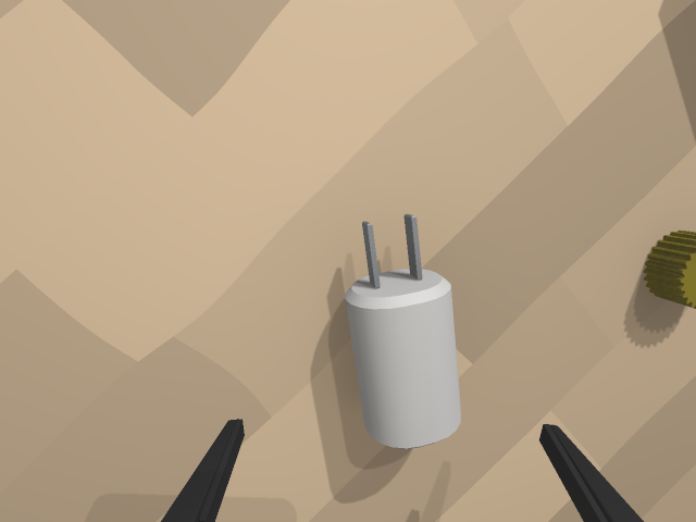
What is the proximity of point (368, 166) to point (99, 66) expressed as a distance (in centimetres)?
7.6

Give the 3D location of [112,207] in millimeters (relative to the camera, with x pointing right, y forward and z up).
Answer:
(-65, 106, 15)

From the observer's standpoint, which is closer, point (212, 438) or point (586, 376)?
point (212, 438)

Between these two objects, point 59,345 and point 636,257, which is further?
point 636,257

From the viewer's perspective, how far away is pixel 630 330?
152 millimetres

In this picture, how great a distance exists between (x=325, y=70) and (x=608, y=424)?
17.6cm

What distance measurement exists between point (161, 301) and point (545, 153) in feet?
0.432

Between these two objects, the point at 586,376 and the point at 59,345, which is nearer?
the point at 59,345

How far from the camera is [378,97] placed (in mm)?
114

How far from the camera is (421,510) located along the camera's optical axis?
5.94 inches

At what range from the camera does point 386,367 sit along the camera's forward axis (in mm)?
104

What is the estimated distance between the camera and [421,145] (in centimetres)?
12.0

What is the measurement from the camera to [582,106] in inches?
5.01

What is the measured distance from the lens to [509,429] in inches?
5.94

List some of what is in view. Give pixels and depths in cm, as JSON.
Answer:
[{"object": "plug", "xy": [405, 349], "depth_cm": 10.2}, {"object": "gear", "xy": [673, 269], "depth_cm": 13.6}]

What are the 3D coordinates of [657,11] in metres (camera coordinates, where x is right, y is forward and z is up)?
(0.101, 0.125, 0.081)

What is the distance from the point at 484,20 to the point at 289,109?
0.212 feet

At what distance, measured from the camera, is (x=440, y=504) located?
0.152 meters
